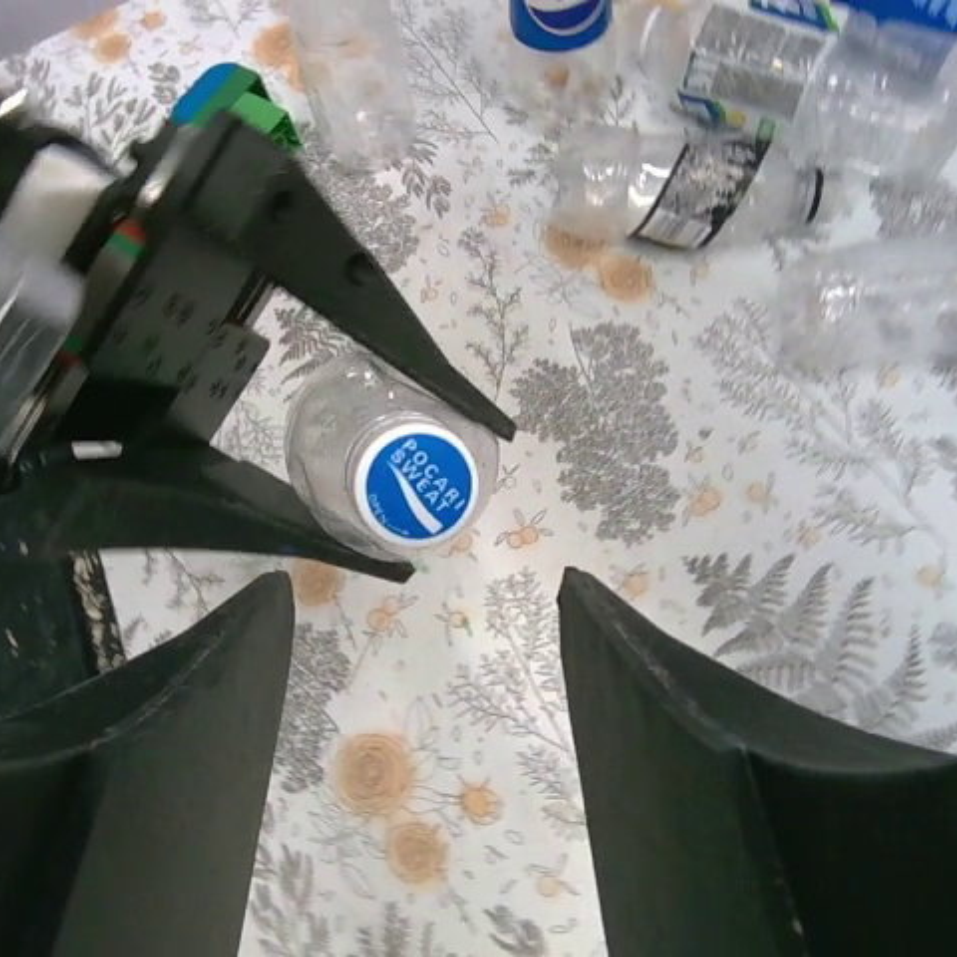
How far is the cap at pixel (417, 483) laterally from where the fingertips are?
0.2 cm to the left.
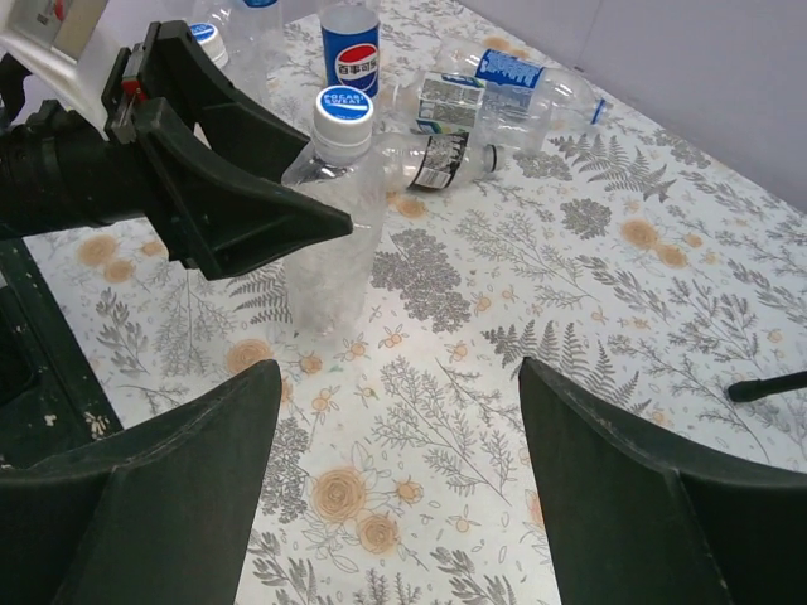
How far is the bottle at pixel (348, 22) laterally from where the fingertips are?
5.5 cm to the left.
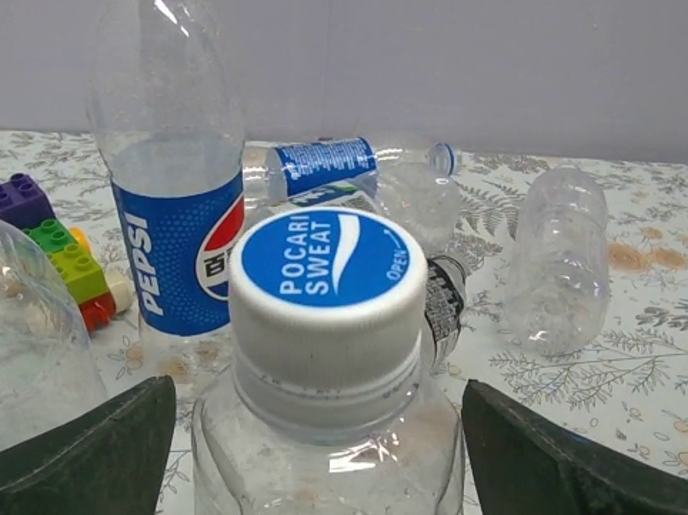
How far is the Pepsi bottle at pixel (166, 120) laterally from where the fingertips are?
5.8 cm to the left.
